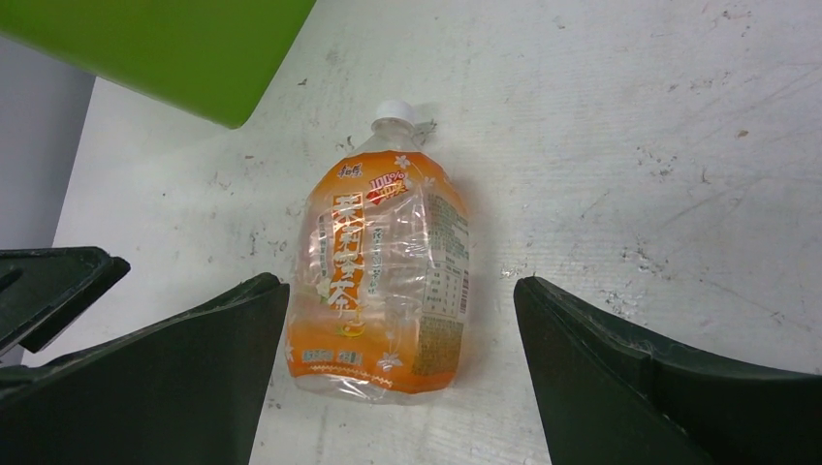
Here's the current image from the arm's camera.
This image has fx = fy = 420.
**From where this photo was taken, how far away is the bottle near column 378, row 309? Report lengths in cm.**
About 23.8 centimetres

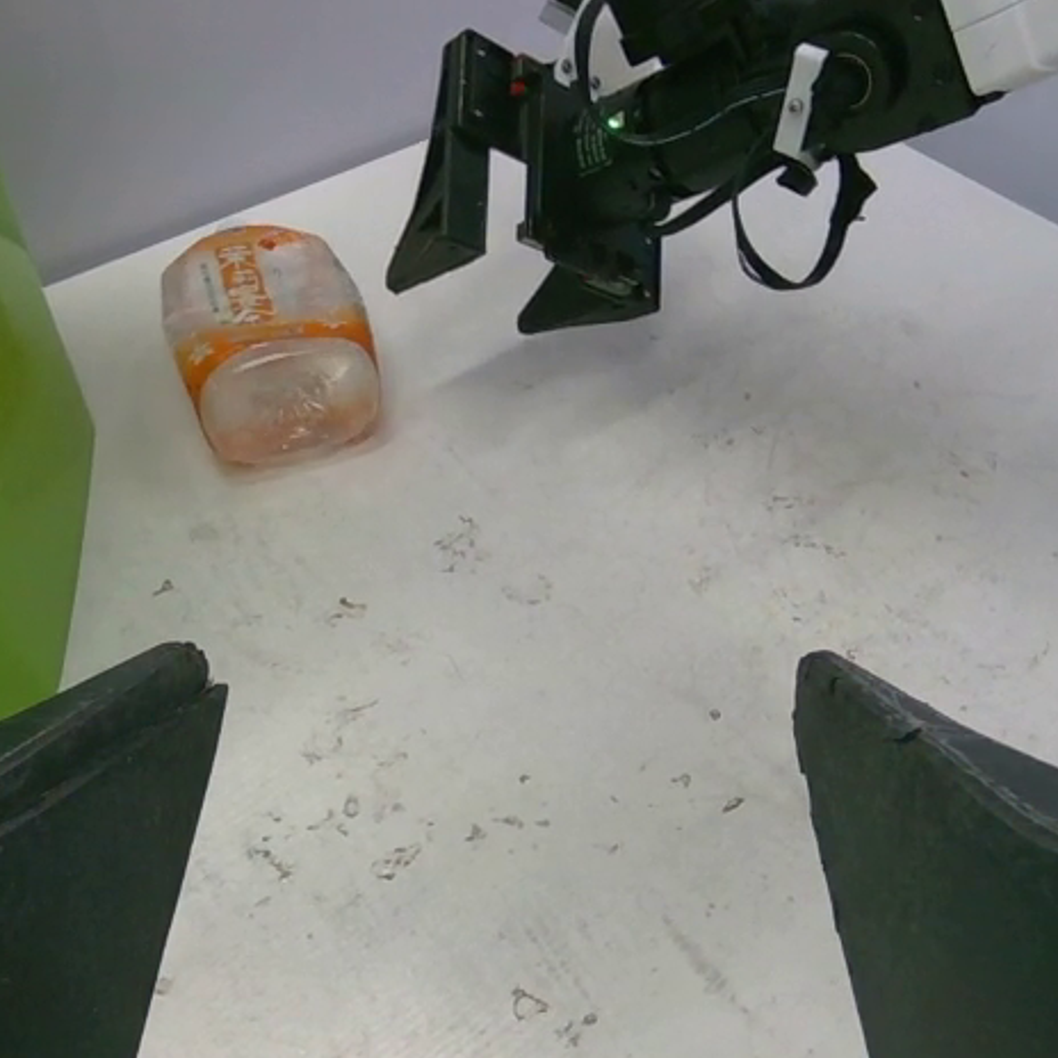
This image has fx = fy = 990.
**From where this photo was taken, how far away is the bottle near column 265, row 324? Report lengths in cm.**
About 52.9 centimetres

